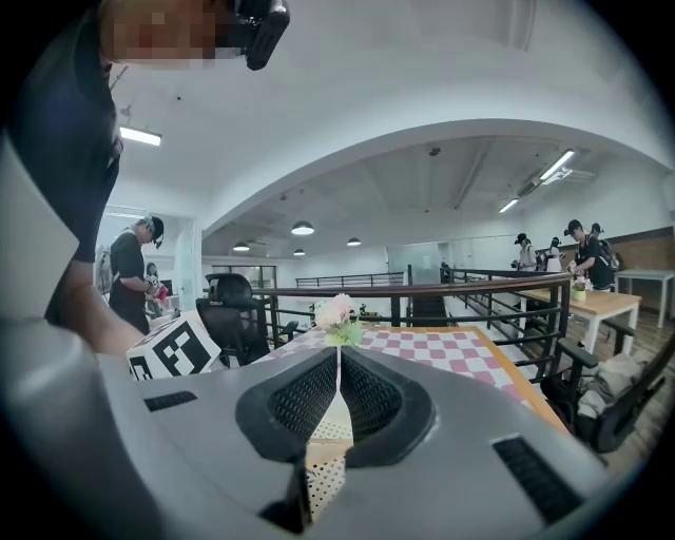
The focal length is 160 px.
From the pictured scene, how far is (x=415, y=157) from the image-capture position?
2717 mm

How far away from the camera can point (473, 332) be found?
0.658 meters

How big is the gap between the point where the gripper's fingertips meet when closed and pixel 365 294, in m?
1.057

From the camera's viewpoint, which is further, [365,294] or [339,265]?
[339,265]

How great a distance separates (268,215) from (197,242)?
2.534 metres

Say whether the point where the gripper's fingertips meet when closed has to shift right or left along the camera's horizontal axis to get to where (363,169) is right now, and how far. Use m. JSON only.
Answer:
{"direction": "right", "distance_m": 0.564}

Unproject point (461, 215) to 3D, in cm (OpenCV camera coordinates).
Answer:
(435.5, -188.2, 463.6)

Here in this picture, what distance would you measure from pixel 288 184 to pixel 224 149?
6.826 feet

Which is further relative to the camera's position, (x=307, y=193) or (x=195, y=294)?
(x=307, y=193)

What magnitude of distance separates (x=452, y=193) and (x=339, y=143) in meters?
4.444

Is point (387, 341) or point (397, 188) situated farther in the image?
point (397, 188)

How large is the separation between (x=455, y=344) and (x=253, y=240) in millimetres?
5745

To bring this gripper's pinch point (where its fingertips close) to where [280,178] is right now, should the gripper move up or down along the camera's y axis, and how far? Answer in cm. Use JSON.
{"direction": "up", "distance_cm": 103.1}

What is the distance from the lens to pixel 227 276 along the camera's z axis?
2.638ft

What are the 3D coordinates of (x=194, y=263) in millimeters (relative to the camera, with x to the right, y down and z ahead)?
(-2701, -106, 2377)

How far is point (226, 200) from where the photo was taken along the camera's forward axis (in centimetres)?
216.4

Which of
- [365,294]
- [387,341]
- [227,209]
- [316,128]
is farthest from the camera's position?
[227,209]

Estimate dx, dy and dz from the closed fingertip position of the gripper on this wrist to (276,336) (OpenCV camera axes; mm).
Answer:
(-665, 693, 1483)

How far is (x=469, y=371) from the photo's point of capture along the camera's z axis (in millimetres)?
396

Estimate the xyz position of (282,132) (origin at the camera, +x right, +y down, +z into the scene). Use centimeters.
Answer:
(-71.5, -173.7, 158.5)

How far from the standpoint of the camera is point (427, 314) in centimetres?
468.5

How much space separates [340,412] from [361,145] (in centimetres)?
163.0

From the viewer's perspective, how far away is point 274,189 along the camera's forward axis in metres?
1.699

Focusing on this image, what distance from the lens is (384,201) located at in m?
4.653

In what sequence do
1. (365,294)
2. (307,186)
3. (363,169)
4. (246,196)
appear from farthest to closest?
(307,186) > (363,169) > (246,196) > (365,294)

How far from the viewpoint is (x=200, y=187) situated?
2352 millimetres

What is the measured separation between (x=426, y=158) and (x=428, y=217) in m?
2.774
